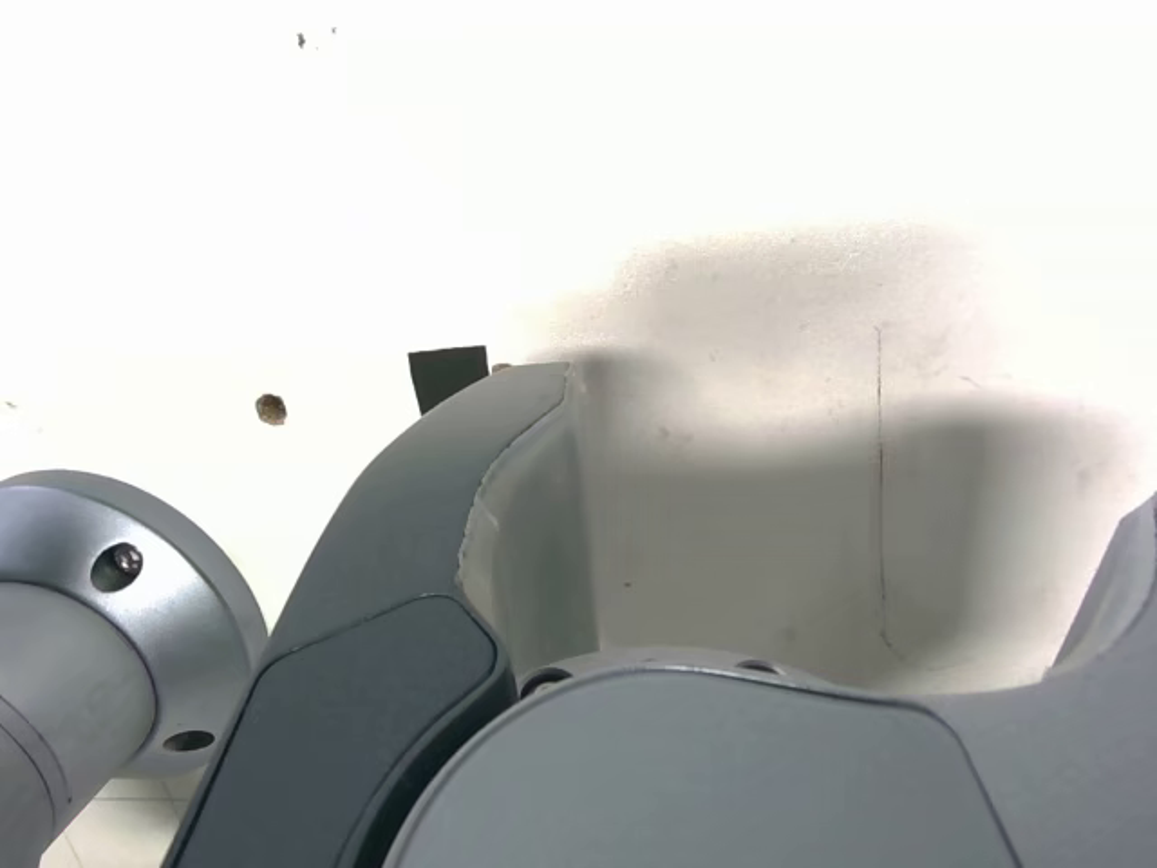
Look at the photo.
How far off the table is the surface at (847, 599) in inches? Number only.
0.0
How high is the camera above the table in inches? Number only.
6.5
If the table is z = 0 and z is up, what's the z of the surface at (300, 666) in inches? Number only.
4.4
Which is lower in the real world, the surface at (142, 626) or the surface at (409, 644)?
surface at (142, 626)
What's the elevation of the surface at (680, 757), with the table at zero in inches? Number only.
4.8
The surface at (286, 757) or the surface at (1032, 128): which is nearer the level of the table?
surface at (1032, 128)
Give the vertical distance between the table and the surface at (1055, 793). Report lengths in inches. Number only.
4.9
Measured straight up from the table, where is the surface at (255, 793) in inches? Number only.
4.9
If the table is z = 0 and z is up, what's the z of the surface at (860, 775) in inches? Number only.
4.9
